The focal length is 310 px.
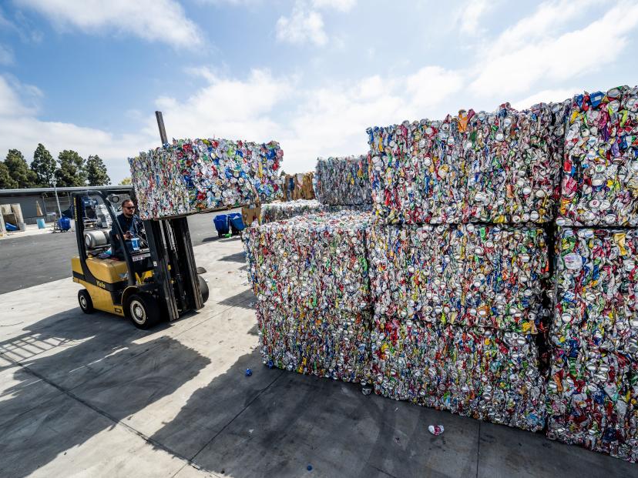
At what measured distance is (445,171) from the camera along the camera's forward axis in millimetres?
2812

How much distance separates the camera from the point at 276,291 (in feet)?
13.4

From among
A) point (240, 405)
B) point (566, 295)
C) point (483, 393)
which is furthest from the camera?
point (240, 405)

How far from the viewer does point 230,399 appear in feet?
12.7

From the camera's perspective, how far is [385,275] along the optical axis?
3289 millimetres

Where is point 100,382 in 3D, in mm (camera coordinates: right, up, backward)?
(-3099, -2034, -4439)

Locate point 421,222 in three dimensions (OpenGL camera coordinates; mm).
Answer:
(996, 165, -3030)

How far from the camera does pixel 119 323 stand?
647cm

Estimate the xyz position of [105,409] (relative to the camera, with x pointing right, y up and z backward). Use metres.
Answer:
(-2.62, -2.10, -3.84)

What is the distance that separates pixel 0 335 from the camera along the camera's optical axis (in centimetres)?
638

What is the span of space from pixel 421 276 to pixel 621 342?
5.21ft

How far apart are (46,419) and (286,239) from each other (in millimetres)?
3609

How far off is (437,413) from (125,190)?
23.3ft

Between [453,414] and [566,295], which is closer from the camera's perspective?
[566,295]

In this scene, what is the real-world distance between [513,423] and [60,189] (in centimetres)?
4196

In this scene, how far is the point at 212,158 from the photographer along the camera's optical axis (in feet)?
12.6

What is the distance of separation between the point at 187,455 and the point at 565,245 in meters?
3.90

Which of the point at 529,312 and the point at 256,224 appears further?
the point at 256,224

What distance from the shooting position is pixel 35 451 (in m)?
3.29

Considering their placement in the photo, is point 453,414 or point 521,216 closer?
point 521,216

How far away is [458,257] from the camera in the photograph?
290cm

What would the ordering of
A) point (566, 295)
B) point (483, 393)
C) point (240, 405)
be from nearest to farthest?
point (566, 295), point (483, 393), point (240, 405)

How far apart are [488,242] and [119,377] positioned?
5114mm
